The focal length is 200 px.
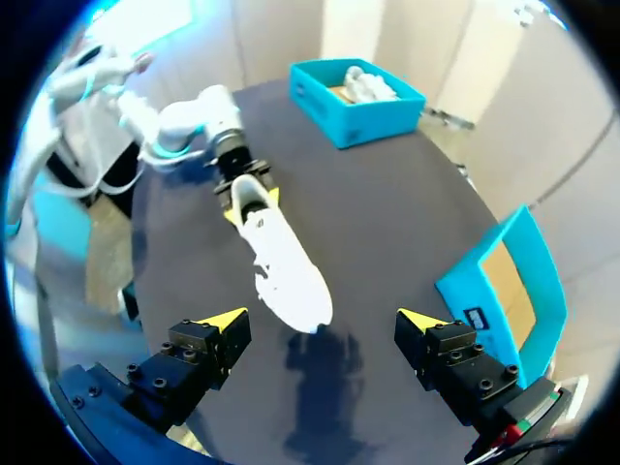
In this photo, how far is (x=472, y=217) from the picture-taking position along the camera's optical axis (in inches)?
17.79

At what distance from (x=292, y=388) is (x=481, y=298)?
1.210 ft

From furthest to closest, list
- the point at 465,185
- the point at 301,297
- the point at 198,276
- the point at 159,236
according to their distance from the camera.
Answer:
the point at 465,185
the point at 159,236
the point at 198,276
the point at 301,297

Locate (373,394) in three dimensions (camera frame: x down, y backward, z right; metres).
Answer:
(0.294, -0.293, 0.094)

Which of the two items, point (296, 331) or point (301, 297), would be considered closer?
point (301, 297)

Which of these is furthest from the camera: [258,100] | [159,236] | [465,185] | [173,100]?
[173,100]

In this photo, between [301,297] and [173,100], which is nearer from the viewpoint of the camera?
[301,297]

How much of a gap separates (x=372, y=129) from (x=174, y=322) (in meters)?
0.674

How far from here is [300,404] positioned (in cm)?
28.2

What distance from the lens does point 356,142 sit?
51.1cm

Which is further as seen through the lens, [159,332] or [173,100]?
[173,100]

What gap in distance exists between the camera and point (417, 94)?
1.511ft

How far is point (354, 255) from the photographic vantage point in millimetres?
401

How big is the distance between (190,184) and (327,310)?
0.475 metres

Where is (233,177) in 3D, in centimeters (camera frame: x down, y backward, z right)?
(-12.5, -37.9, -18.5)

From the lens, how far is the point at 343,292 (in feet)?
1.219

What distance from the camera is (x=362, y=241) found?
41.3 cm

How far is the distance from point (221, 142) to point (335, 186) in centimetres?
27.2

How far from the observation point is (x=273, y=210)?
0.320 meters

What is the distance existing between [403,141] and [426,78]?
1.948 metres

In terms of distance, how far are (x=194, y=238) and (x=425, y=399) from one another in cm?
61.4

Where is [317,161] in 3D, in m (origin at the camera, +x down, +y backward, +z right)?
(-0.195, -0.492, -0.016)

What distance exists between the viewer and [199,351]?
0.203ft
